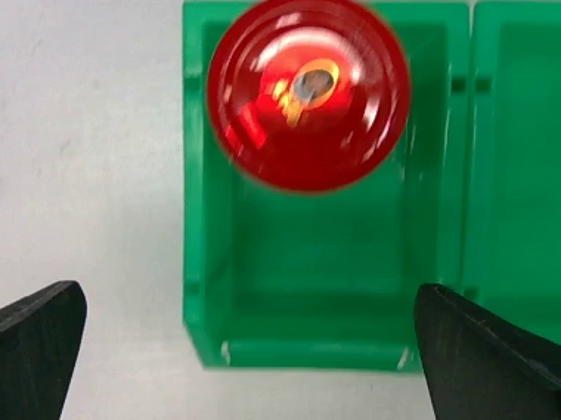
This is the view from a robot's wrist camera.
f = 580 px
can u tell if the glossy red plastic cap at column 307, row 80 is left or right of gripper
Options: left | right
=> right
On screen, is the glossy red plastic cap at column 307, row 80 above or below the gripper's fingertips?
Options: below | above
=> above
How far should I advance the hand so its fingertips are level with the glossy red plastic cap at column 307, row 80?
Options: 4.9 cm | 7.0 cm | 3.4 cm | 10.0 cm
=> 7.0 cm
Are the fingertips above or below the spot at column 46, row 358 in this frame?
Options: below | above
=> above
